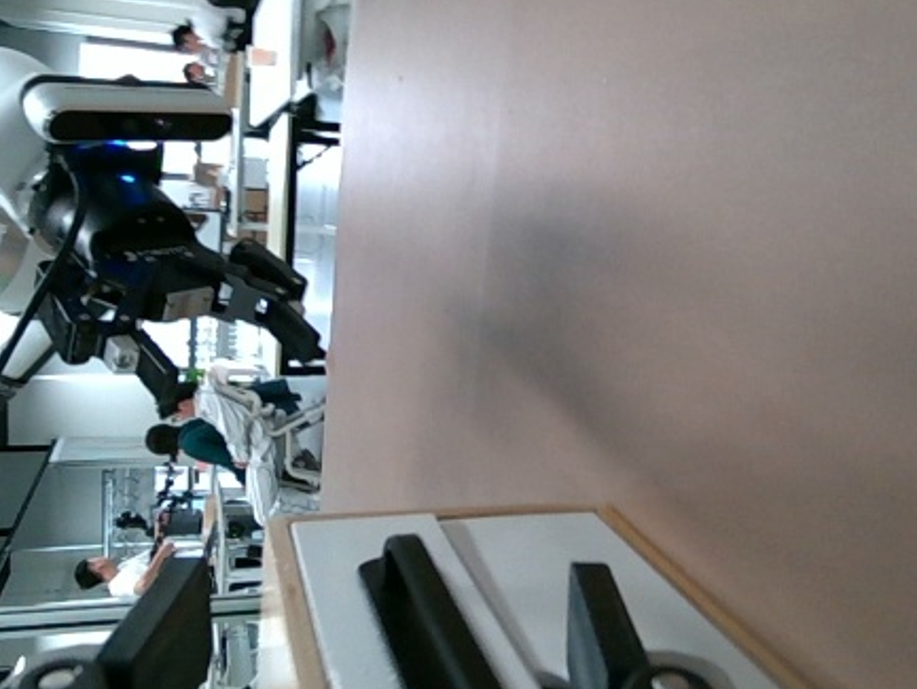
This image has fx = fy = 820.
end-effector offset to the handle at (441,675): 1.0 centimeters right / 8.7 centimeters down / 11.3 centimeters forward
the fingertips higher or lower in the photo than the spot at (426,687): higher
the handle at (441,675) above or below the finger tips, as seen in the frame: below
